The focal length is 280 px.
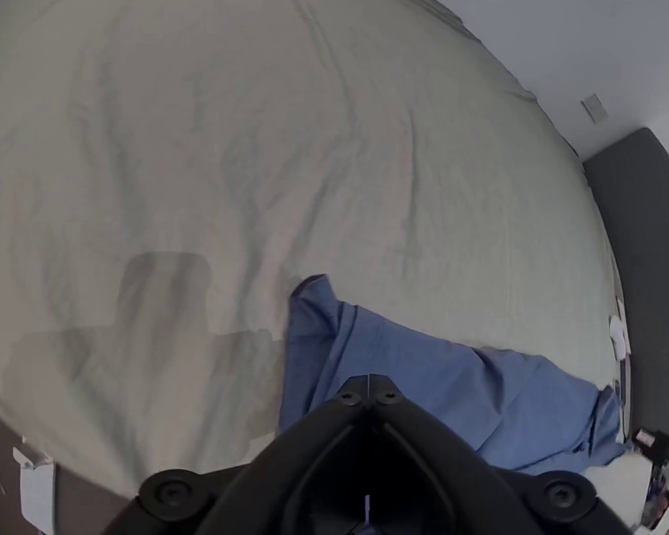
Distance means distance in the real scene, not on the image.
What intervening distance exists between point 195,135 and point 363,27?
1.155ft

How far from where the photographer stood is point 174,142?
151 millimetres

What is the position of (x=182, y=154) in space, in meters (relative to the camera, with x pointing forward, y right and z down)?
(0.152, -0.098, -0.069)

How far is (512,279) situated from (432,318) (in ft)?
0.507

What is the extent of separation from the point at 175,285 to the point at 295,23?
1.044 ft

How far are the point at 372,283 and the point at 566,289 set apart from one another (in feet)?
1.378

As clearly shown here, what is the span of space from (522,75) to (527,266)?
1.298 metres

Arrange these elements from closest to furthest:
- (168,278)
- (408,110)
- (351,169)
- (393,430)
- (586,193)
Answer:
(393,430), (168,278), (351,169), (408,110), (586,193)

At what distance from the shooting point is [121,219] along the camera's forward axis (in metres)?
0.128

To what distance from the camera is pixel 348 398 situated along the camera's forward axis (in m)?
0.089

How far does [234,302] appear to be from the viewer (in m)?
0.147

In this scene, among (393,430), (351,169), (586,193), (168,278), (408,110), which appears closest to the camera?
(393,430)

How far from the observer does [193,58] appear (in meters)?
0.171

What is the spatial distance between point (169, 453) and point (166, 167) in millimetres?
159

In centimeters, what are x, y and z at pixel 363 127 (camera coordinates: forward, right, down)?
(23.5, 2.4, -12.8)

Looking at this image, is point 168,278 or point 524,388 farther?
point 524,388

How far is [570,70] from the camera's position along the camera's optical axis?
0.779 meters

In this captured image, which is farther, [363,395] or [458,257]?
[458,257]

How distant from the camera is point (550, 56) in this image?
2.556 ft

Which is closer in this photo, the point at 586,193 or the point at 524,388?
the point at 524,388

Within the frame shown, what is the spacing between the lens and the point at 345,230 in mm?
192

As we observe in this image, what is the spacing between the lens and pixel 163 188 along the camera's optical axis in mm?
143

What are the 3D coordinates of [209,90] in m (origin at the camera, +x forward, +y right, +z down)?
(0.171, -0.097, -0.130)
